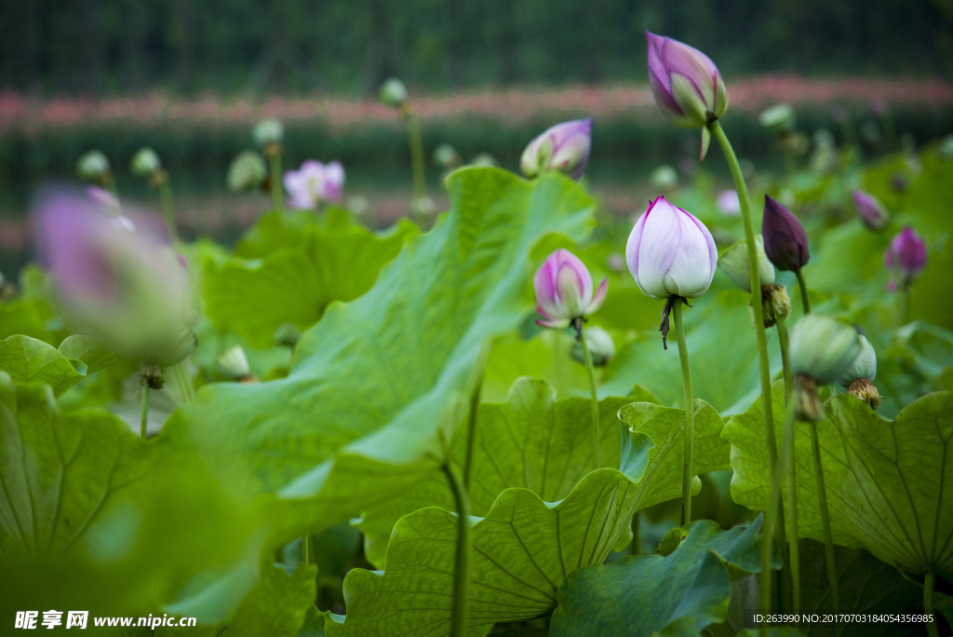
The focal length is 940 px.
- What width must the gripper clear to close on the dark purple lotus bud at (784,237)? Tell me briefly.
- Just about 4 centimeters.
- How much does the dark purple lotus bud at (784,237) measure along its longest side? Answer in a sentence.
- My estimate is 7 centimeters.
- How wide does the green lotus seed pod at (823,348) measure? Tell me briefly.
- Best guess: 5 centimeters.
